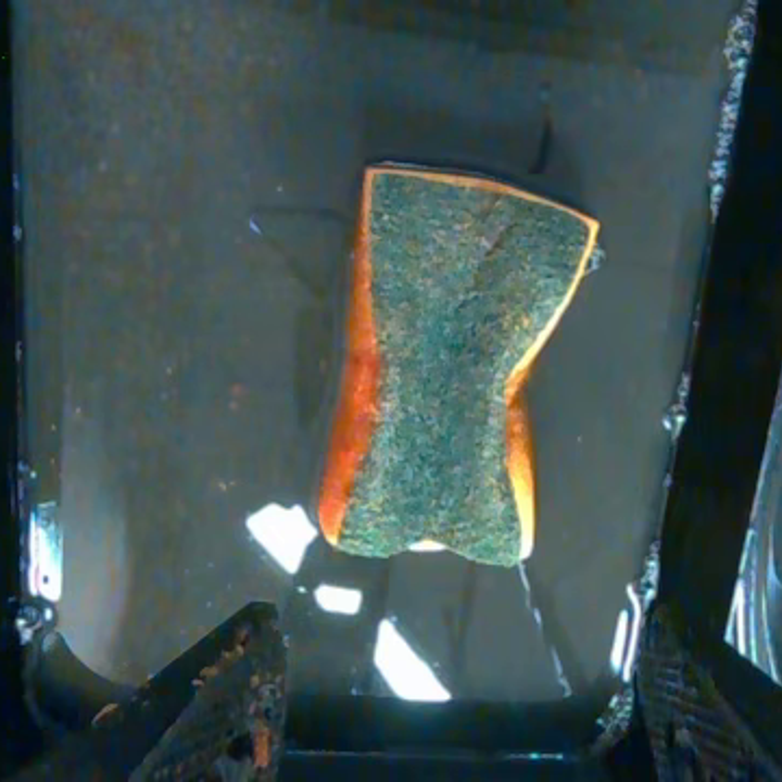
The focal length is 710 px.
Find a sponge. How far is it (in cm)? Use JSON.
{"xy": [470, 257], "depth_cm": 15.7}
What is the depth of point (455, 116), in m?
0.175
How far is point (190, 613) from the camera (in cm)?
19.8
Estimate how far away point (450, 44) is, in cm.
17.1
